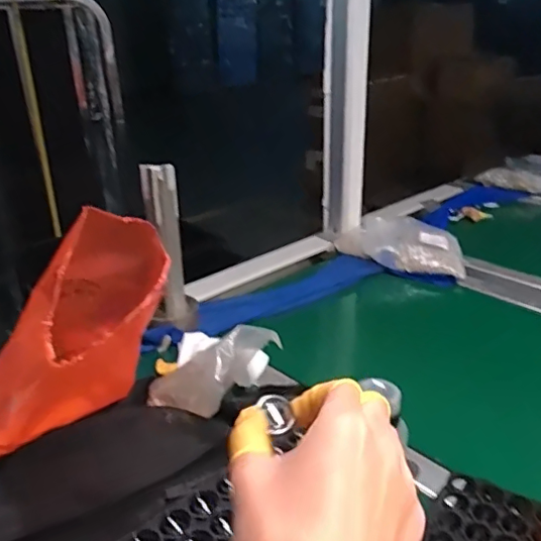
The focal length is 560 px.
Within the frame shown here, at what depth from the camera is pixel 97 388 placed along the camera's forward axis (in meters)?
0.73

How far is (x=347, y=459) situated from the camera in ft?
0.80

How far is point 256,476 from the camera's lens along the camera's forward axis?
254mm

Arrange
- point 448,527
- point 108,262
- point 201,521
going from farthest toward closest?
point 108,262
point 448,527
point 201,521

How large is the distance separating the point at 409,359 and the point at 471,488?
555 millimetres

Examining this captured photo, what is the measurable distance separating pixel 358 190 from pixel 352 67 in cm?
24.5

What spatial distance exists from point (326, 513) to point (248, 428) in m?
0.07

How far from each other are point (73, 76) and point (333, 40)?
1.38 meters

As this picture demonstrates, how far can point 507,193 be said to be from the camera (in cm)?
140.6

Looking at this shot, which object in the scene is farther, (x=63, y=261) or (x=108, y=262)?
(x=108, y=262)

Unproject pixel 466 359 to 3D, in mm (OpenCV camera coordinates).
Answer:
(359, 163, 1026)

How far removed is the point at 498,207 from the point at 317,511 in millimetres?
1258

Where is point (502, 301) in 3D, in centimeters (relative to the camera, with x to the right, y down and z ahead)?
(40.2, 5.3, 97.4)

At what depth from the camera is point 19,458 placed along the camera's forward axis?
567 mm

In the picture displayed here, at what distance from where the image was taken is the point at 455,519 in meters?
0.48

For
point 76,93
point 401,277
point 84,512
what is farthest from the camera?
point 76,93

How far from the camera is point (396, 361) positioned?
107.6 centimetres

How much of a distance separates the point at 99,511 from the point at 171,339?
31.3 centimetres

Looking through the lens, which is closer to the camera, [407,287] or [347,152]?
[407,287]

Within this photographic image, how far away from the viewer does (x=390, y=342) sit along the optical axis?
3.512ft

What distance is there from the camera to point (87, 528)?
503 mm

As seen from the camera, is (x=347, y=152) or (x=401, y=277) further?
(x=347, y=152)

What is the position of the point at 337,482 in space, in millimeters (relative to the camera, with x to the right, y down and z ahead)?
(29, 90, 239)
